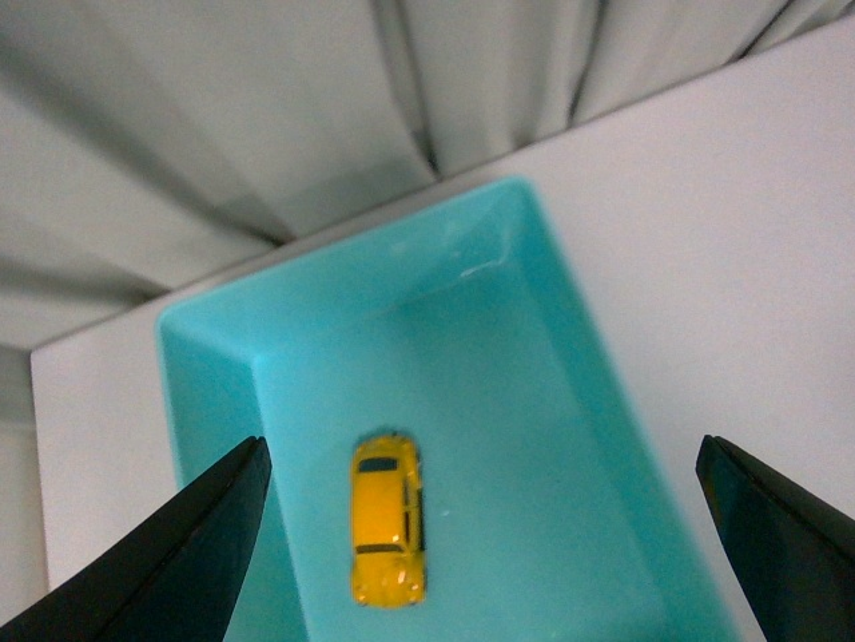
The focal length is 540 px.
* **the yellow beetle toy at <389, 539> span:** 10.4 cm
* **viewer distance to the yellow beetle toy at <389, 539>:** 31.5 cm
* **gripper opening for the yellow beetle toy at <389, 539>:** 4.5 cm
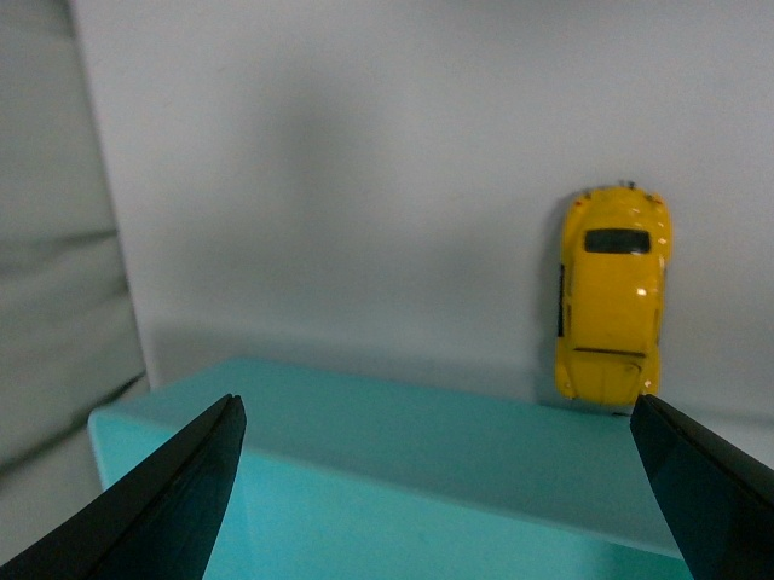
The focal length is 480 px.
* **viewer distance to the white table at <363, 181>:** 27.3 cm
